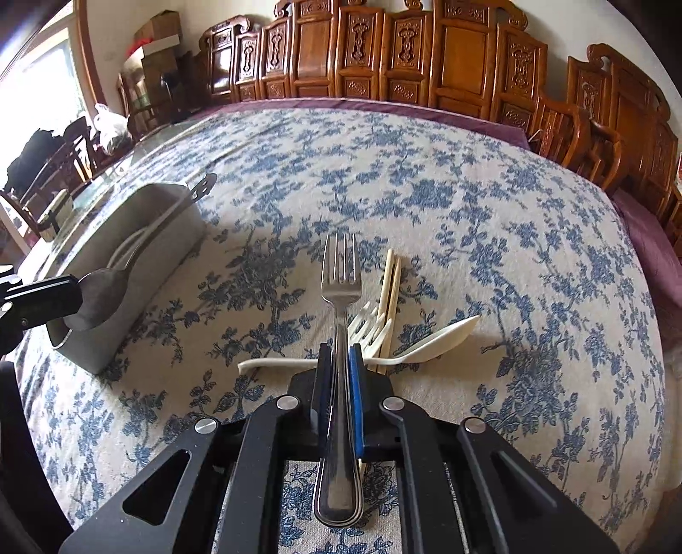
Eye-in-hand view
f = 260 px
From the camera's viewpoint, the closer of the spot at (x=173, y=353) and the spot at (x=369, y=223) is the spot at (x=173, y=353).
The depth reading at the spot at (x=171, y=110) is 1.166m.
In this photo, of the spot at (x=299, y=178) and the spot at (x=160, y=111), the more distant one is the spot at (x=160, y=111).
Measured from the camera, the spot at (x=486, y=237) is 0.220m away.
